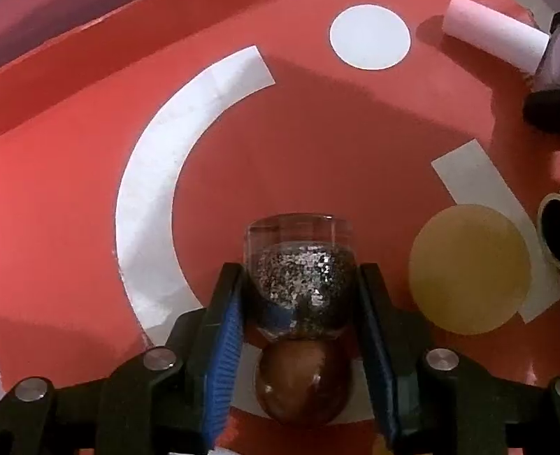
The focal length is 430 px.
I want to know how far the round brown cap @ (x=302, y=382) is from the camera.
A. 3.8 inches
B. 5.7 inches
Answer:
A. 3.8 inches
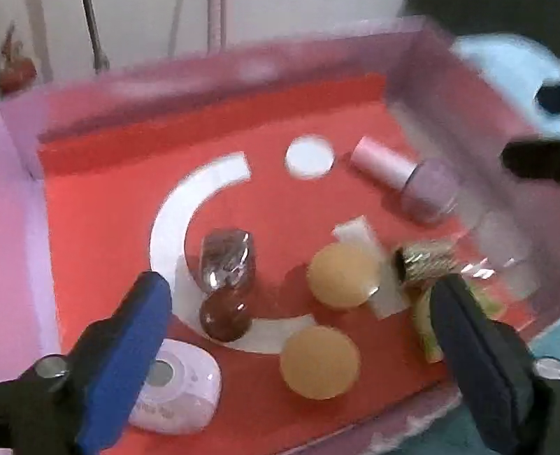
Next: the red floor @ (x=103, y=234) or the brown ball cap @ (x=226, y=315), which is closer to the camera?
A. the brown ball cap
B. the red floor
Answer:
A. the brown ball cap
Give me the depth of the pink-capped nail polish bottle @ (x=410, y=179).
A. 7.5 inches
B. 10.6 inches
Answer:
B. 10.6 inches
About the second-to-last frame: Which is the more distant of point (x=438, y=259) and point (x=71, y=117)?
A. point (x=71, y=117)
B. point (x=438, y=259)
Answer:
A. point (x=71, y=117)
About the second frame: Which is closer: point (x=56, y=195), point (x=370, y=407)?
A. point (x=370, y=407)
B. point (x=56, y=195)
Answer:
A. point (x=370, y=407)
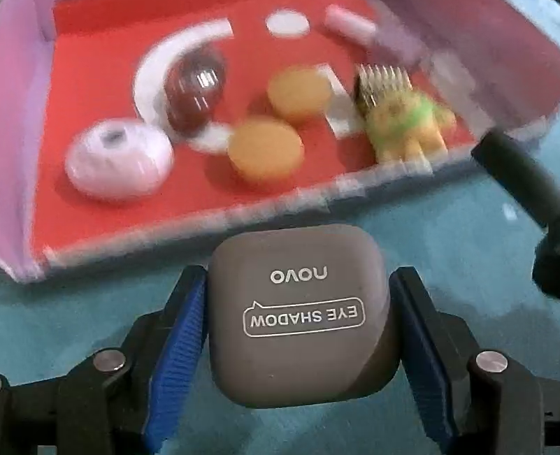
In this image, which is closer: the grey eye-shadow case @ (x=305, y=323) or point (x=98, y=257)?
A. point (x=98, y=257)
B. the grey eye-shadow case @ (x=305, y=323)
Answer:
B. the grey eye-shadow case @ (x=305, y=323)
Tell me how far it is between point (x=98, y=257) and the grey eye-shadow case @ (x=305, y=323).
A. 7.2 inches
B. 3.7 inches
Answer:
B. 3.7 inches
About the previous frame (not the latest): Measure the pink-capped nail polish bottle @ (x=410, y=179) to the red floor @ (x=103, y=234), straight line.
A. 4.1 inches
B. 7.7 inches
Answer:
B. 7.7 inches
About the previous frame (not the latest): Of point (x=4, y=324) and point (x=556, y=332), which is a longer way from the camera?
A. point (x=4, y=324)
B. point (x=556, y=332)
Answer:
B. point (x=556, y=332)
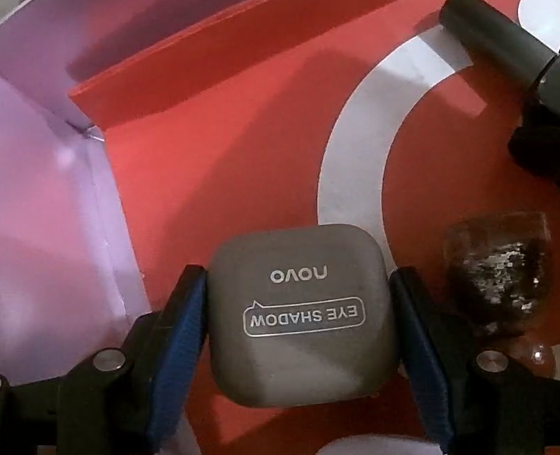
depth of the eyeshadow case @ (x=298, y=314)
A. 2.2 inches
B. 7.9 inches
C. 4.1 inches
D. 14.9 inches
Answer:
C. 4.1 inches
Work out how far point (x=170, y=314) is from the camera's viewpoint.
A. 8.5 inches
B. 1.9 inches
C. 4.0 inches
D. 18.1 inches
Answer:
C. 4.0 inches
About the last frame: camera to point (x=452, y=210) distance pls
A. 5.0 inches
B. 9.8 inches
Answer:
A. 5.0 inches
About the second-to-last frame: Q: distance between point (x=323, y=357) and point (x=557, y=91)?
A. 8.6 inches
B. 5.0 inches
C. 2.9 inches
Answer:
A. 8.6 inches
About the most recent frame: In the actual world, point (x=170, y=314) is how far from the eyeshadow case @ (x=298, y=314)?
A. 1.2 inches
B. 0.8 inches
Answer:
A. 1.2 inches
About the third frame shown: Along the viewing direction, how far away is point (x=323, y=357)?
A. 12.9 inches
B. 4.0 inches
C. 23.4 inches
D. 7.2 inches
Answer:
B. 4.0 inches
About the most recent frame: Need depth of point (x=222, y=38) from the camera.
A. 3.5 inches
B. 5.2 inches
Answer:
B. 5.2 inches
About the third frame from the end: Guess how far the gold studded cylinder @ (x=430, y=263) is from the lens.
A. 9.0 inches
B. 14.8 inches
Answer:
A. 9.0 inches
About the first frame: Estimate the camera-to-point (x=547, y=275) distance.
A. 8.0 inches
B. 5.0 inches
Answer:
B. 5.0 inches
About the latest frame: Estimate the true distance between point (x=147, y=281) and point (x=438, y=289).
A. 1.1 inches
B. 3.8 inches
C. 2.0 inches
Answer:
B. 3.8 inches
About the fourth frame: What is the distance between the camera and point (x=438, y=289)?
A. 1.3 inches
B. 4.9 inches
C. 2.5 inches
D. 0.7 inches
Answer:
B. 4.9 inches
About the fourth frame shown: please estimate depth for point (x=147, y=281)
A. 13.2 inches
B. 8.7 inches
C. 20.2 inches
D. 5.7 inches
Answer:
D. 5.7 inches
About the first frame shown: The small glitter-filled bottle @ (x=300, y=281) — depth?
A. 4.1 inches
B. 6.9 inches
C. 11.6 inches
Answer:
A. 4.1 inches
